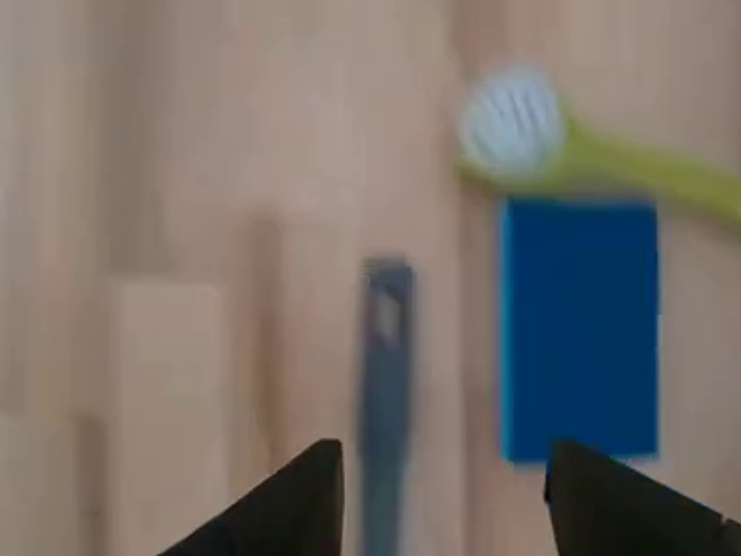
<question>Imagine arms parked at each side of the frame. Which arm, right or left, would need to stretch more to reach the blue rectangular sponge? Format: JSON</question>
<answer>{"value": "left"}</answer>
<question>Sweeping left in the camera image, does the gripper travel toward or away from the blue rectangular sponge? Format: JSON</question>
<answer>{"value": "away from"}</answer>
